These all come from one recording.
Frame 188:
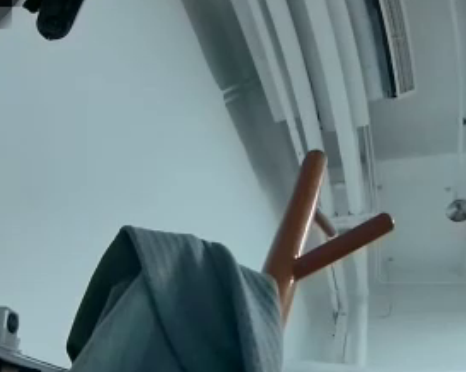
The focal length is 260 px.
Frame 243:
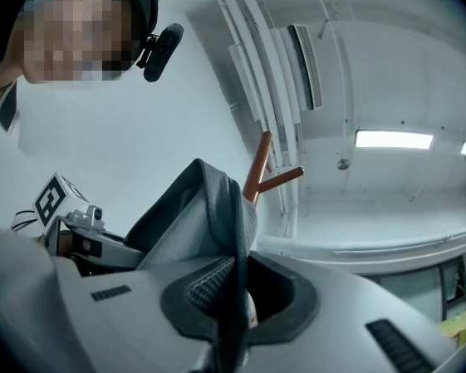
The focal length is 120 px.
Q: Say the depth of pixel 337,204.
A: Roughly 5.5 feet from the viewpoint.
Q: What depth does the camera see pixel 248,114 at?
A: I'd estimate 4.8 feet.
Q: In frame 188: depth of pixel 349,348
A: Pixel 349,348 sits about 4.7 feet away.
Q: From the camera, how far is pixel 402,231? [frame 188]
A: Roughly 5.8 feet from the viewpoint.
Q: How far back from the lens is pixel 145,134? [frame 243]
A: About 1.7 feet from the camera.
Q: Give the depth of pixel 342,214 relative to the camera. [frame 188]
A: 4.7 feet from the camera.
